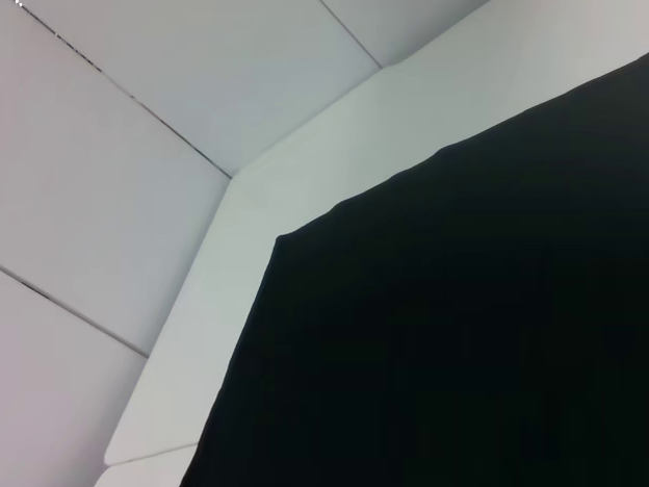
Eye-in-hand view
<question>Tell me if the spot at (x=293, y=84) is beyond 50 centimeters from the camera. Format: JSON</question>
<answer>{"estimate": true}</answer>
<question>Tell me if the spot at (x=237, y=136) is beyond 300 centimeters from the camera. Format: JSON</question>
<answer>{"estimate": false}</answer>
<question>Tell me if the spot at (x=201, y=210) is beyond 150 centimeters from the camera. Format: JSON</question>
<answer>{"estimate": false}</answer>
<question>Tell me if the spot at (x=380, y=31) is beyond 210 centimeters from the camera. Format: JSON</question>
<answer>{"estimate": false}</answer>
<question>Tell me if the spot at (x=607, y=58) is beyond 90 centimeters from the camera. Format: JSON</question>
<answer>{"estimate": false}</answer>
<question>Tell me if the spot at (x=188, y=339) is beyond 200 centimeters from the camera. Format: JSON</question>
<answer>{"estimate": false}</answer>
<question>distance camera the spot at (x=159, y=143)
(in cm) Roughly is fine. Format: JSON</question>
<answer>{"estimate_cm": 110}</answer>
